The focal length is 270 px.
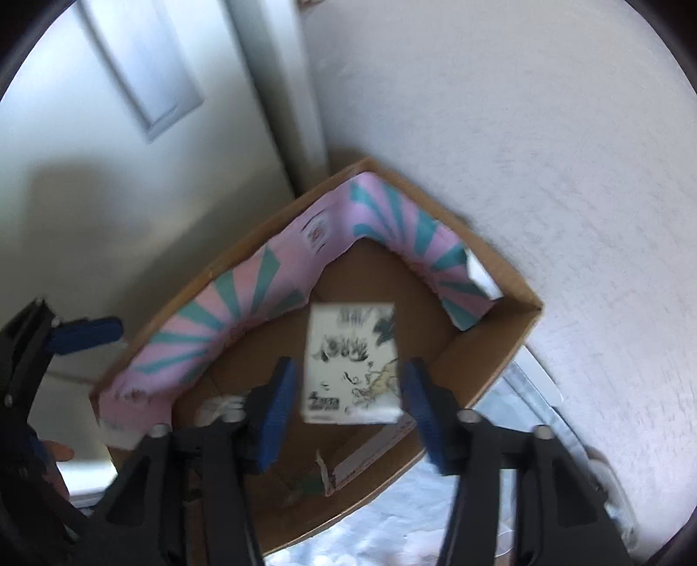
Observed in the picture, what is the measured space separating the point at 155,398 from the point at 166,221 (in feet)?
0.510

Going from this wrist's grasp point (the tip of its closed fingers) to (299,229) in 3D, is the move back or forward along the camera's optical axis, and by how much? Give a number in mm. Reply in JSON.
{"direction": "forward", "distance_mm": 64}

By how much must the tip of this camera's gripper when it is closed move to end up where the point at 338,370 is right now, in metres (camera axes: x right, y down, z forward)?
(-0.006, -0.003, -0.015)

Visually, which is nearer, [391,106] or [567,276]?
[567,276]

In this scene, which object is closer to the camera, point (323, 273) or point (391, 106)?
point (391, 106)

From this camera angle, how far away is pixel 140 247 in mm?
172

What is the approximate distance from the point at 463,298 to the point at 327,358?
0.132 metres

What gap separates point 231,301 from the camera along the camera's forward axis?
0.635ft

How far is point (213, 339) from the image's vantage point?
204 millimetres

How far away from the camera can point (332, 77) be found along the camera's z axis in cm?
15.9

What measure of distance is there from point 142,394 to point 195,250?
0.470ft

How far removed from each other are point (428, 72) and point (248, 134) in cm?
14.3

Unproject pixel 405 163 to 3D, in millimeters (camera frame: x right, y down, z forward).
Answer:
(42, -98, 181)

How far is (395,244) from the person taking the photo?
0.239m

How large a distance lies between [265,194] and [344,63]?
14.3 cm

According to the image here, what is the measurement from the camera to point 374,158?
201 millimetres

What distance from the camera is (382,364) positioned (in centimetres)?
11.5

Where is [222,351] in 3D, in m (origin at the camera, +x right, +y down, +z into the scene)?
(-0.118, 0.054, 0.228)

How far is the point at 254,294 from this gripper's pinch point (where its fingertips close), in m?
0.113

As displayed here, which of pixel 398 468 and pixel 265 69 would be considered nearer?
pixel 398 468

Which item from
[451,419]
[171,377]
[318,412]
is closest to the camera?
[451,419]

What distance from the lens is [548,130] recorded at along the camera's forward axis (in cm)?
7.9

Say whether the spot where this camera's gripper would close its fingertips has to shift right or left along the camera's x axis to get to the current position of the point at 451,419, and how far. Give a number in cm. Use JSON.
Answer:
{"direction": "right", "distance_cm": 3.1}

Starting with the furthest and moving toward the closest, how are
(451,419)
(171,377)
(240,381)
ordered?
(240,381), (171,377), (451,419)

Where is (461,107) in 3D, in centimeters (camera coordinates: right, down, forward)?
(6.1, -10.1, 11.0)

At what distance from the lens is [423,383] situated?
9.4 cm

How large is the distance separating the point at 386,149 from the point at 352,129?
0.124 feet
